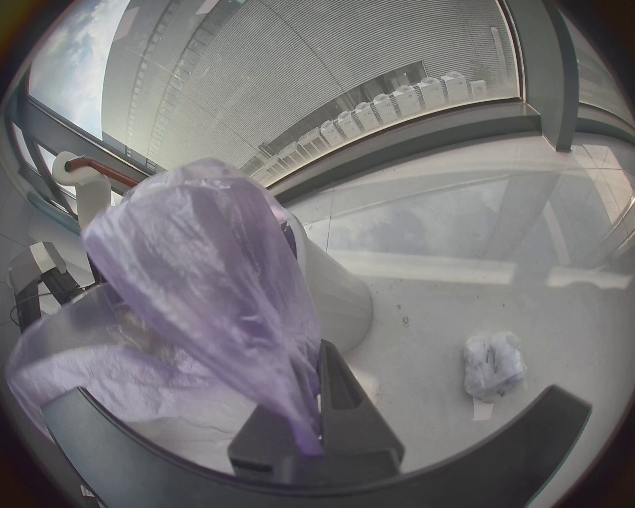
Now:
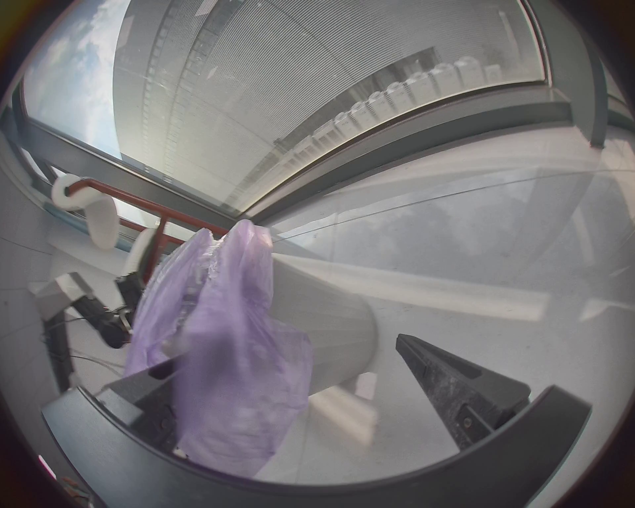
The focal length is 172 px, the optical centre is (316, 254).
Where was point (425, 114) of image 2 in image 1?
[410, 126]
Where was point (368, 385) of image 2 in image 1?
[367, 355]
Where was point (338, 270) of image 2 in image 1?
[334, 256]
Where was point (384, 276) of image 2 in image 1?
[376, 258]
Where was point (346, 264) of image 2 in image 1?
[341, 251]
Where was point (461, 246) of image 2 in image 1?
[439, 230]
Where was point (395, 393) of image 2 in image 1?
[393, 358]
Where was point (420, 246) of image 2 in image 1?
[405, 231]
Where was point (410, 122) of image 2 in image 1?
[397, 133]
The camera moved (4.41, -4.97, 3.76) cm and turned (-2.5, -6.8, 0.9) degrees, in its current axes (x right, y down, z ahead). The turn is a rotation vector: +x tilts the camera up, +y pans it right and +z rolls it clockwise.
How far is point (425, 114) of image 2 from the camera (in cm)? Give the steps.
In image 1: (410, 126)
Lens distortion: too large to triangulate
Depth by eye ≈ 26.3 cm
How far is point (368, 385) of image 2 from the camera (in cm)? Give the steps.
In image 1: (367, 355)
Lens distortion: too large to triangulate
Depth by eye ≈ 24.4 cm
